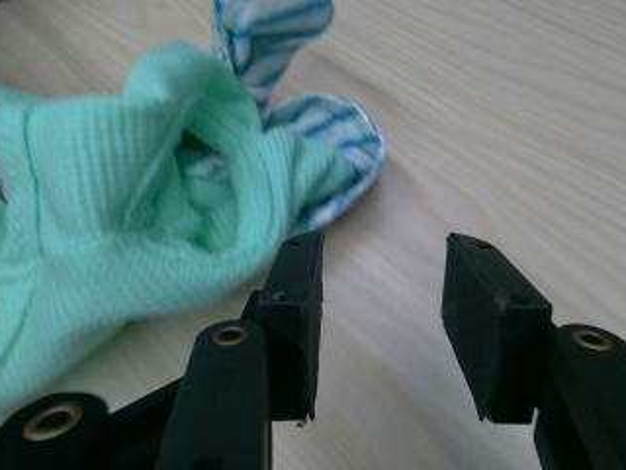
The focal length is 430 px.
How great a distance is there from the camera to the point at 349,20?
0.248 meters

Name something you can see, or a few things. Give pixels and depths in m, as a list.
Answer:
- striped cloth (358, 143): 0.179 m
- green fabric (124, 214): 0.129 m

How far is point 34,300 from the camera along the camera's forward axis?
13.5 cm

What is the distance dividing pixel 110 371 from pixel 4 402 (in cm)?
3.0

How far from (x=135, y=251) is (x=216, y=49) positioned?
0.286 ft

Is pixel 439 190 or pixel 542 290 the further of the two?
pixel 439 190

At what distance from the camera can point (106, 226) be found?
12.6cm

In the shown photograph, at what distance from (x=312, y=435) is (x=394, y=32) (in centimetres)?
21.3

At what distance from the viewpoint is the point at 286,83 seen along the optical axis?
0.733 feet

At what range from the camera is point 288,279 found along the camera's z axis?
82 millimetres

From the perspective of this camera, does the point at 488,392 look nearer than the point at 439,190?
Yes

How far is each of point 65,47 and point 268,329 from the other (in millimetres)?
257

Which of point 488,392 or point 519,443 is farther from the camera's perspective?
point 519,443

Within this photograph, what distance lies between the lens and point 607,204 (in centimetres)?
17.1

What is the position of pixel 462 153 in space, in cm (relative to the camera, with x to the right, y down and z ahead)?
(6.9, -3.7, 19.1)

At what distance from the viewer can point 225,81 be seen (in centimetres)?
15.7

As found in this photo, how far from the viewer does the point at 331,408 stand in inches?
5.56

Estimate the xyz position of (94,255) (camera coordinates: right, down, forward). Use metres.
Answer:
(-0.063, 0.006, 0.129)
